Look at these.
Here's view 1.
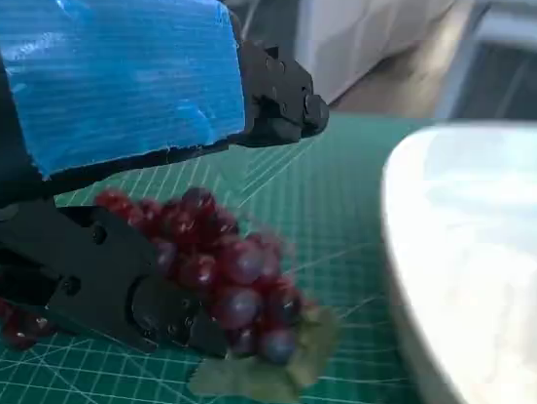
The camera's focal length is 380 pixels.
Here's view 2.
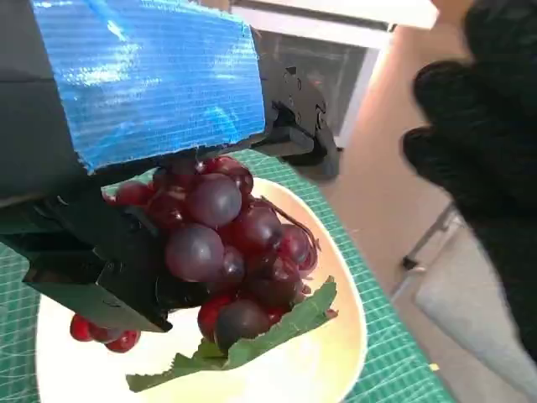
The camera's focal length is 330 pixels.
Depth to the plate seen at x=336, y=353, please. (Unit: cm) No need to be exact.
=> 25 centimetres.
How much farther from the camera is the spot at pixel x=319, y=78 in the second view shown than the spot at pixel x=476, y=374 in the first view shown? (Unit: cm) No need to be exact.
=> 134 centimetres.
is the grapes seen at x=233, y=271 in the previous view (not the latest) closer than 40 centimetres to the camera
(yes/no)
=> Yes.
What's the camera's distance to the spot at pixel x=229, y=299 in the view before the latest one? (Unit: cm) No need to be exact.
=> 15 centimetres.
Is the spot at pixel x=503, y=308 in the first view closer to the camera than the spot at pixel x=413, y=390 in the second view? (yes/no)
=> Yes.
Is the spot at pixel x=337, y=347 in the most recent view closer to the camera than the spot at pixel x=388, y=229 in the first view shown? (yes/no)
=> No.
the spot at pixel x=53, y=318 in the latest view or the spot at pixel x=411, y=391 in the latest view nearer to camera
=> The spot at pixel x=53, y=318 in the latest view.
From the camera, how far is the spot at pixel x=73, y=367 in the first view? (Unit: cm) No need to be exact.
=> 16 centimetres.
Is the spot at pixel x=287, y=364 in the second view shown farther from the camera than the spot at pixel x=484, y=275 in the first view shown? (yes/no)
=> Yes.
